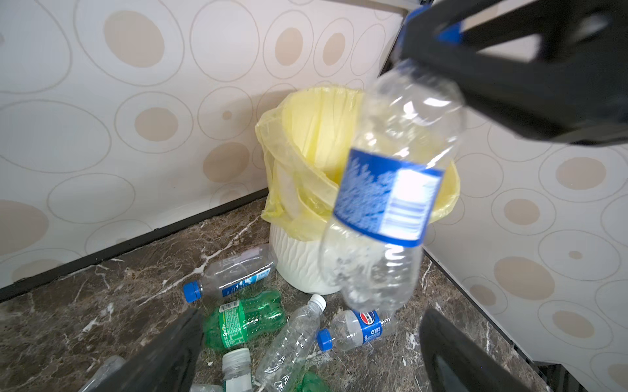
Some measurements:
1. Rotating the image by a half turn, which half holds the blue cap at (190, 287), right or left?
Right.
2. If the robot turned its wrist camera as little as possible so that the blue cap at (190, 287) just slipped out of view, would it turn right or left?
Right.
